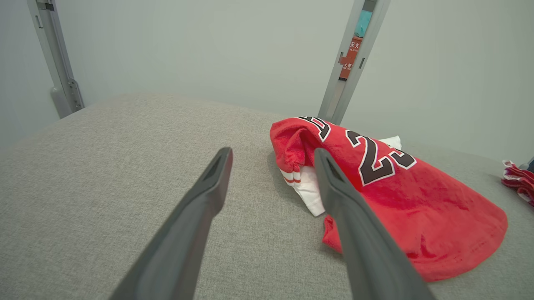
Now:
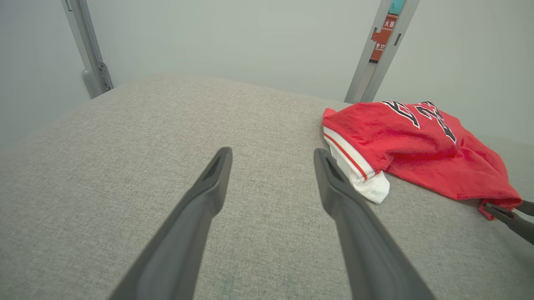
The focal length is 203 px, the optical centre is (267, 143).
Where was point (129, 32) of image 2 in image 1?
[103, 50]
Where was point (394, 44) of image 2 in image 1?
[359, 67]
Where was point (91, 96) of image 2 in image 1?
[60, 115]
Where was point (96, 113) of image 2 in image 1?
[64, 134]
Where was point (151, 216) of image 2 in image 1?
[117, 239]
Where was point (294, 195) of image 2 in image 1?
[260, 212]
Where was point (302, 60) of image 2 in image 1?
[275, 80]
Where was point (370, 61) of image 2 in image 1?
[339, 79]
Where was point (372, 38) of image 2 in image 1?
[339, 62]
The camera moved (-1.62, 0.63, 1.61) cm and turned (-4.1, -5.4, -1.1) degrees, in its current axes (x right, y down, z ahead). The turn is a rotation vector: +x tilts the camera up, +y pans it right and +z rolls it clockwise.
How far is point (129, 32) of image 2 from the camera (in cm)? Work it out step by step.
Match in image 1: (103, 50)
Lens distortion: too large to triangulate
Estimated depth ≈ 71.5 cm
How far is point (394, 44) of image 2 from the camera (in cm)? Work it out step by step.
Match in image 1: (359, 67)
Lens distortion: small
With the camera's turn undone = (359, 67) rotated by (4.1, 5.4, 1.1) degrees = (388, 48)
Shift in x = 388 - 394 = -6 px, too small to triangulate
Estimated depth ≈ 61.8 cm
